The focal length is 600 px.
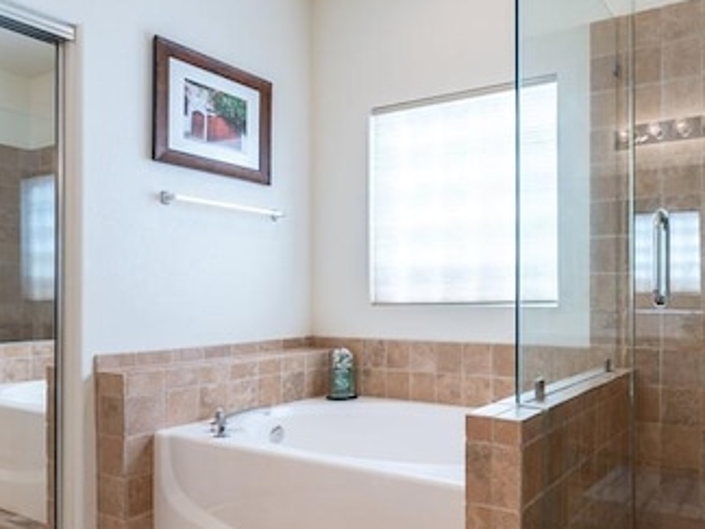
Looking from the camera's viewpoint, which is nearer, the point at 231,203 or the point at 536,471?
the point at 536,471

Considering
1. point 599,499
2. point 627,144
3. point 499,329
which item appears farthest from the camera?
point 499,329

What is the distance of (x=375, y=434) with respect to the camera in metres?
2.75

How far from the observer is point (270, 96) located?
10.5ft

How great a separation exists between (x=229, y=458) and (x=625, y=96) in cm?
201

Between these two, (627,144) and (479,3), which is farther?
(479,3)

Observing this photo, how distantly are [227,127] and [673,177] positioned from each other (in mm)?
1990

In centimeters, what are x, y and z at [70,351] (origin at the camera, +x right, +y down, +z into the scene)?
(-101, 33, 248)

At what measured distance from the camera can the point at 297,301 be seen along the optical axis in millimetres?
3313

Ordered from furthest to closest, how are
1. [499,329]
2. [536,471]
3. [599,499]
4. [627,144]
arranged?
[499,329] → [627,144] → [599,499] → [536,471]

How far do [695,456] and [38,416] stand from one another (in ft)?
8.14

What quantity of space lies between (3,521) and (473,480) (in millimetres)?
1875

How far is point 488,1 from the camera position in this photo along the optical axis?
109 inches

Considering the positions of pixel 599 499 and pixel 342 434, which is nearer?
pixel 599 499

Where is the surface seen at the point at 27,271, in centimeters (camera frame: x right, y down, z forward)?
(-115, 3, 248)

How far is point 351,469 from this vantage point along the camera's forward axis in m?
1.84

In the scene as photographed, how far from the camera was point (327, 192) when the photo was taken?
336cm

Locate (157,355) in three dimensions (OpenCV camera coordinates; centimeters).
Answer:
(-77, 38, 269)

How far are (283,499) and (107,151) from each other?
58.5 inches

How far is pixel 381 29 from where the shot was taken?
315cm

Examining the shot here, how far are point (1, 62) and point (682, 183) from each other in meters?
2.54

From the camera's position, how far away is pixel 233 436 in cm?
238

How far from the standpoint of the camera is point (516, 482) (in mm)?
1396
